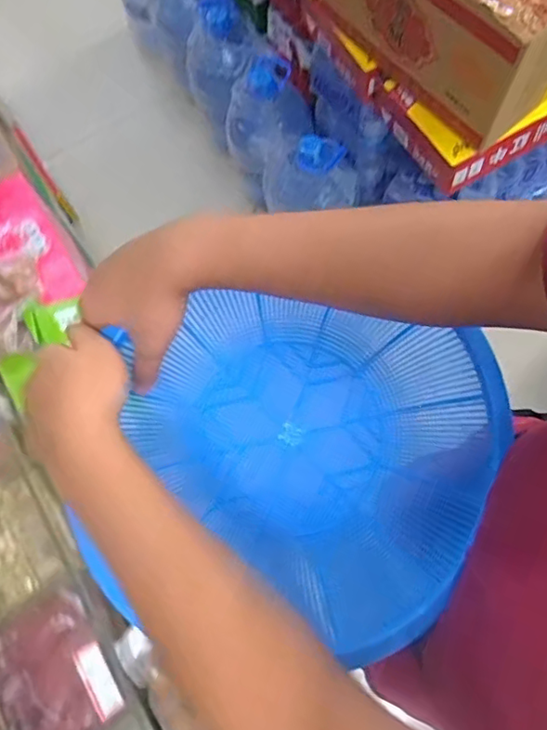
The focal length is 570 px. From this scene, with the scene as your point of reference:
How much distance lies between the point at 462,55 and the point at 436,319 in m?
0.741

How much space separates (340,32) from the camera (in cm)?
114.6

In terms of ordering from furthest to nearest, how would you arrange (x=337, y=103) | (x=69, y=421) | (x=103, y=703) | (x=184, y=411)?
(x=337, y=103) > (x=103, y=703) > (x=184, y=411) > (x=69, y=421)

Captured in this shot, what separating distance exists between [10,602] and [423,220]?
865 mm

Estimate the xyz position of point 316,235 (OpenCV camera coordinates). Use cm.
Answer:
(3.2, -8.9, 38.2)

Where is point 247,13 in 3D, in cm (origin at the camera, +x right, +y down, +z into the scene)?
(-6.4, -100.6, 160.5)

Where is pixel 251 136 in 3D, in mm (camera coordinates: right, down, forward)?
(-50, -619, 1525)

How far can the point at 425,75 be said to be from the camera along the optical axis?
1.010 m

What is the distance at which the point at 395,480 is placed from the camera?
0.551 metres

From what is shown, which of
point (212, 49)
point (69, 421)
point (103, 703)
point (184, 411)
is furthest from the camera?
point (212, 49)

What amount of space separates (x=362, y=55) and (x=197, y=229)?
94.3 centimetres

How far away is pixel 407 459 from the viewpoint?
55.1cm

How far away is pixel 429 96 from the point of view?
3.489 ft

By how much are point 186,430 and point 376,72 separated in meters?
0.909

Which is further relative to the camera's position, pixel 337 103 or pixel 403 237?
pixel 337 103

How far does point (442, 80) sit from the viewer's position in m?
0.973

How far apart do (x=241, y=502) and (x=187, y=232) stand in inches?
11.15

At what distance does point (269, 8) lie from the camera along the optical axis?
1.635 meters

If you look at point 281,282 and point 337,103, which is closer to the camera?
point 281,282

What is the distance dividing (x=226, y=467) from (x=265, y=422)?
0.058m

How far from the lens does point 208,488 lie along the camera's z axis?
1.825 ft

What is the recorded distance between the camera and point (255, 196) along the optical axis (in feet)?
5.882
